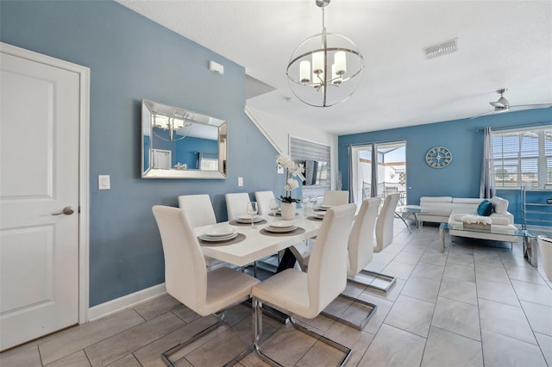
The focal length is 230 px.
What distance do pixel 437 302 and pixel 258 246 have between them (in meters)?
1.91

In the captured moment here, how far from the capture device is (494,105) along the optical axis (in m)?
3.76

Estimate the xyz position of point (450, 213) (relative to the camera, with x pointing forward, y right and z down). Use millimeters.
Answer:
(5082, 3938, 671)

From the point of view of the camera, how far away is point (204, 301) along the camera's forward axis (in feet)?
4.14

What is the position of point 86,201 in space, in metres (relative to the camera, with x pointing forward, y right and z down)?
(1.82, -1.53, 0.14)

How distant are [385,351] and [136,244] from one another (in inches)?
86.8

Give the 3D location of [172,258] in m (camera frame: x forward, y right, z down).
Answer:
(1.39, -0.64, 0.47)

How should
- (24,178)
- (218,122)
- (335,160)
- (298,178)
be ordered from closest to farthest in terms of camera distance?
(24,178), (218,122), (298,178), (335,160)

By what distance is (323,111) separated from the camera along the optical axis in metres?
5.00

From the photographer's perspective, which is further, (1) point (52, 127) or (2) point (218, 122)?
(2) point (218, 122)

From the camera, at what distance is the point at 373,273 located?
8.87 feet

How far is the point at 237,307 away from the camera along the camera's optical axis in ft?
6.75

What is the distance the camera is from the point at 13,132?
5.03 feet

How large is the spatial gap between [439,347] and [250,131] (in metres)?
2.97

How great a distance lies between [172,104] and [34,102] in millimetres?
1039

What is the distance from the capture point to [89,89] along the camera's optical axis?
1.83 metres

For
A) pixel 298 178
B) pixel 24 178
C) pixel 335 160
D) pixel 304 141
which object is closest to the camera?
pixel 24 178

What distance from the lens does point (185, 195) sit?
2.40 m

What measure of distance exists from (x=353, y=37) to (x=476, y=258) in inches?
136

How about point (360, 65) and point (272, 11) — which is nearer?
point (272, 11)

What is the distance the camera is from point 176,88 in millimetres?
2420

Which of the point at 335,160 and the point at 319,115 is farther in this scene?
the point at 335,160

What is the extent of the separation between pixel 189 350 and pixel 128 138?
5.93 feet
